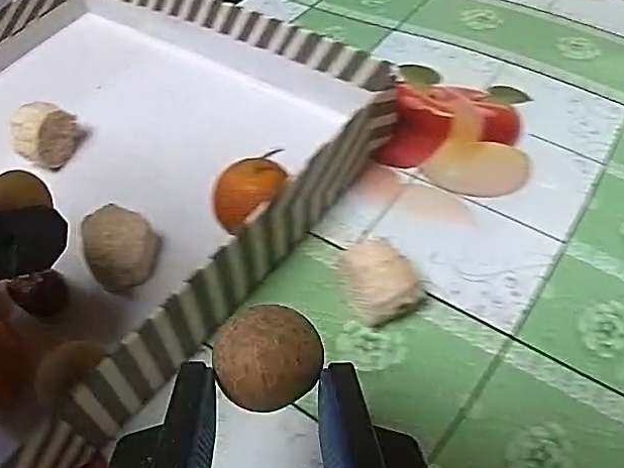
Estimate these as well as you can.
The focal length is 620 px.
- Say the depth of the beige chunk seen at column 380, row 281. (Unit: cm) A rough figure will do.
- 19 cm
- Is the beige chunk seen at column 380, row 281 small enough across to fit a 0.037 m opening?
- yes
